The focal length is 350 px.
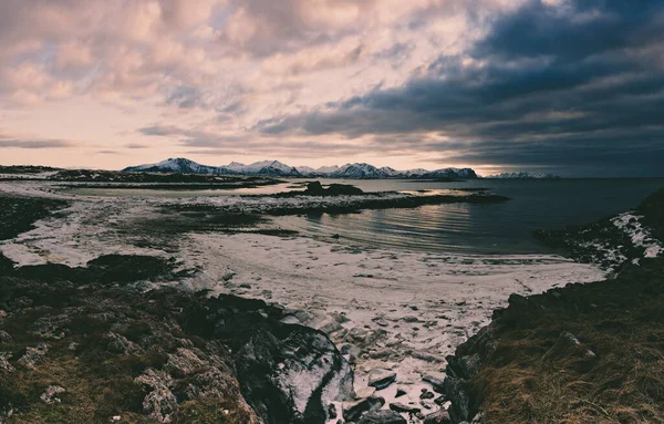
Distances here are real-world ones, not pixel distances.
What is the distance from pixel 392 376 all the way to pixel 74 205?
167 feet

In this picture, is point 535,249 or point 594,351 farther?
point 535,249

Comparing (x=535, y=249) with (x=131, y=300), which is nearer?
(x=131, y=300)

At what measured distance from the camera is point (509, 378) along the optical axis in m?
6.38

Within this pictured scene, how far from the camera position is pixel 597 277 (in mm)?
18453

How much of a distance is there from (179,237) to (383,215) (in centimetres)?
3030

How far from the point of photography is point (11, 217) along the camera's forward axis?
103ft

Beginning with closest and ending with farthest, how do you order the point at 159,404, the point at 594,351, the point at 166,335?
the point at 159,404
the point at 594,351
the point at 166,335

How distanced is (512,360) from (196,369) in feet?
20.9

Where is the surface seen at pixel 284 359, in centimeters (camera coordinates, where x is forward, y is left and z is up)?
(817, 111, -348)

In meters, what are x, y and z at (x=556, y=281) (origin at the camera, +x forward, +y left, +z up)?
(17.41, -11.27, -3.51)

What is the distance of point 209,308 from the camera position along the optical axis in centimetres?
1067

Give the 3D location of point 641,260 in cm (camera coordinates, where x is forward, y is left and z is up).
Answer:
(1684, -1506, -237)

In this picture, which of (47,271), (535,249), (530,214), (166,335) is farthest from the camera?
(530,214)

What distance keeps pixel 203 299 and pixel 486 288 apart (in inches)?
496

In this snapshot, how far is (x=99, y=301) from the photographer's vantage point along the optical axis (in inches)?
382

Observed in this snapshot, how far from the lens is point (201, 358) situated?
7.34m

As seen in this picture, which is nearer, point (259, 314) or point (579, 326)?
point (579, 326)

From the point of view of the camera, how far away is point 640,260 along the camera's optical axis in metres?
17.0

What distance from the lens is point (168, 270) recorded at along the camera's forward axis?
16.9 metres

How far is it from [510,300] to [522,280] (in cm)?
859

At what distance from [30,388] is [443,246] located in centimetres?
2655

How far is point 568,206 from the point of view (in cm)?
7219
